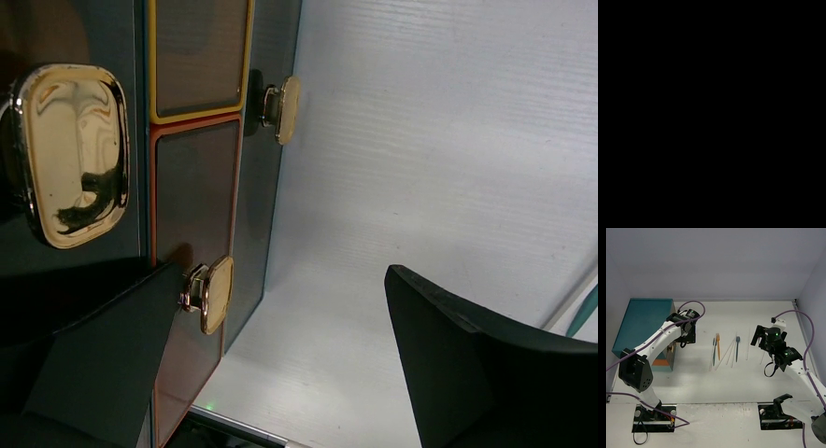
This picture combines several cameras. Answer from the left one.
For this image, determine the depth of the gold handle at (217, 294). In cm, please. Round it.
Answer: 18 cm
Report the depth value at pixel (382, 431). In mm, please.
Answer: 337 mm
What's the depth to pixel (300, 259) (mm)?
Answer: 296 mm
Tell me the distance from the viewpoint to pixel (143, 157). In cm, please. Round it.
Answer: 12 cm
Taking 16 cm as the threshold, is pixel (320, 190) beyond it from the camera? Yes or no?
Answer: yes
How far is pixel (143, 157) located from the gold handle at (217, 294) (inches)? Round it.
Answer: 3 in
